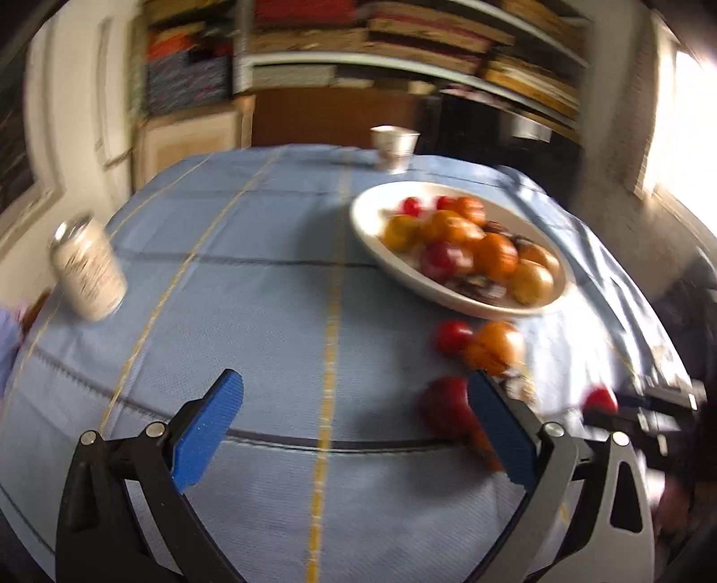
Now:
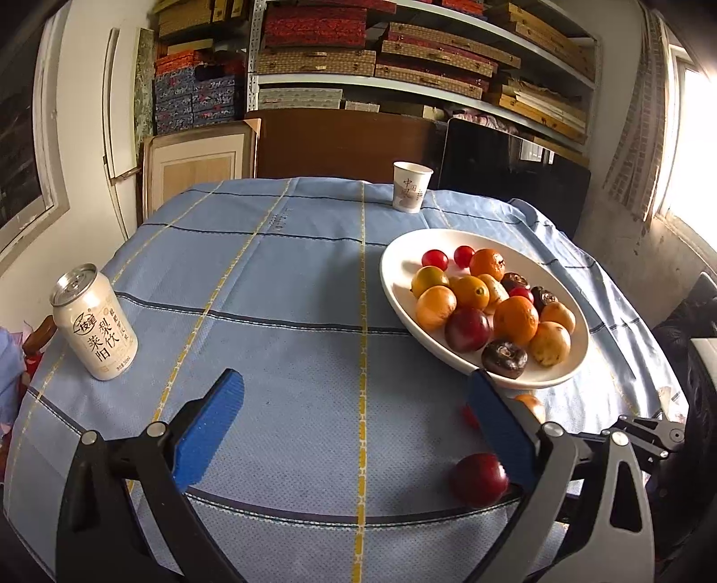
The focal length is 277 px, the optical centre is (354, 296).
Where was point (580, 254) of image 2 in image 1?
[567, 217]
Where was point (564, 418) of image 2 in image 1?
[548, 359]
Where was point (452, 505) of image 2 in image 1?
[422, 434]
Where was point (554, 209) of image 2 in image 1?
[547, 184]
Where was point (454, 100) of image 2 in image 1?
[445, 76]
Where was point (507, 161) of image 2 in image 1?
[499, 136]
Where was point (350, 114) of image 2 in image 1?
[340, 91]
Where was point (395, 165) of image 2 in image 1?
[376, 129]
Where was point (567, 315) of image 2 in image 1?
[547, 258]
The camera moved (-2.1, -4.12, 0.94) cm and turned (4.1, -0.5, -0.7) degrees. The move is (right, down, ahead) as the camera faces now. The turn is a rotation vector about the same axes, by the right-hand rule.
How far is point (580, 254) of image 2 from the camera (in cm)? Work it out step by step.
Same point in image 1: (567, 217)
Lens distortion: too large to triangulate
Depth ≈ 44.2 cm
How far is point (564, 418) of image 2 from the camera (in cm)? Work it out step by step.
Same point in image 1: (548, 359)
Lens distortion: too large to triangulate
Depth ≈ 18.3 cm
